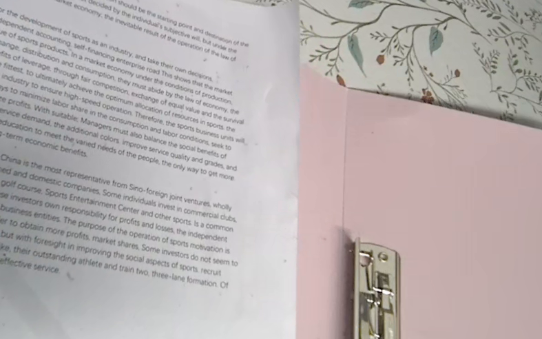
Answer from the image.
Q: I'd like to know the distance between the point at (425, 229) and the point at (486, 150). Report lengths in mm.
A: 107 mm.
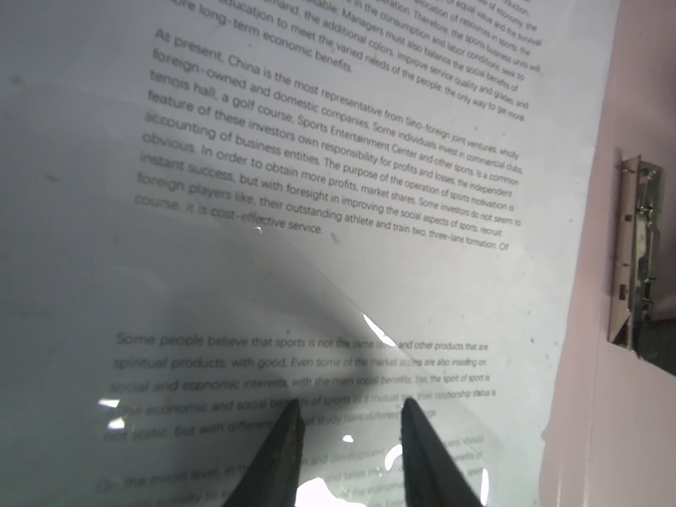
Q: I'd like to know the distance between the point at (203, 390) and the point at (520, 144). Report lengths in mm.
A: 161 mm.
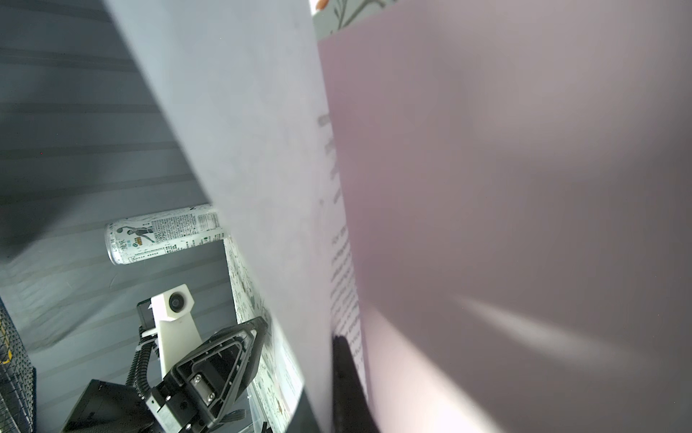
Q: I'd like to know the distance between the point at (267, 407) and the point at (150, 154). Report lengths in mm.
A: 456 mm.
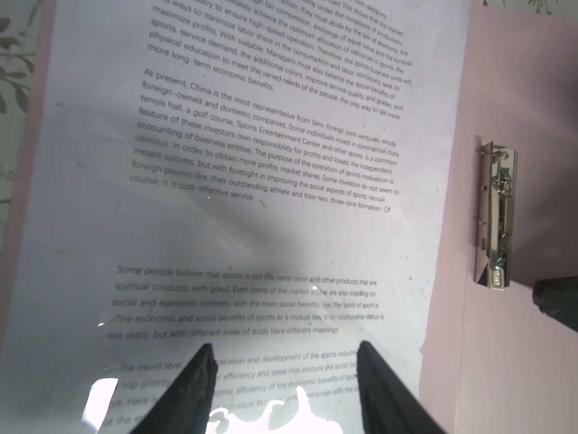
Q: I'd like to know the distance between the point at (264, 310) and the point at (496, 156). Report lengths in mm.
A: 189 mm.
